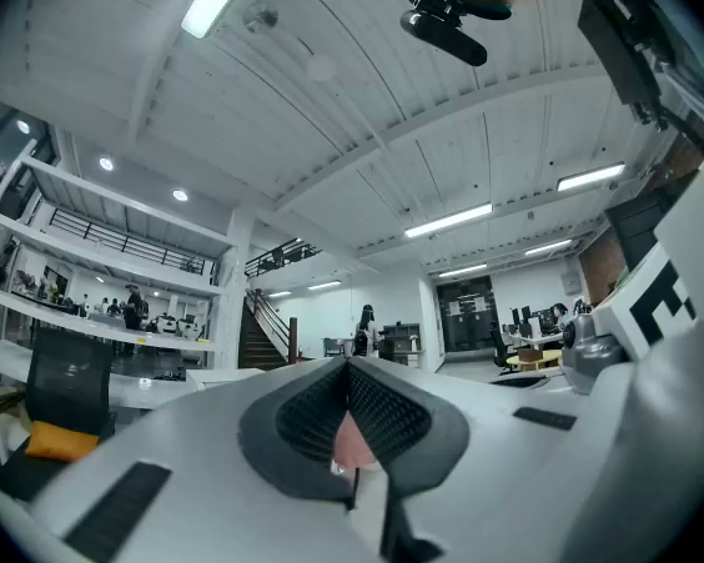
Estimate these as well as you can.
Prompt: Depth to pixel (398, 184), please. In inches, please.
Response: about 85.5 in

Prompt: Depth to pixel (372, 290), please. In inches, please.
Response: about 189.6 in

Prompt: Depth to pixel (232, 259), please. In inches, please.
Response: about 55.3 in

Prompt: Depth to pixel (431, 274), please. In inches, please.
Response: about 203.5 in

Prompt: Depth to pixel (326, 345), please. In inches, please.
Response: about 178.6 in

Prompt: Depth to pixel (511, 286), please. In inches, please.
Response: about 184.5 in

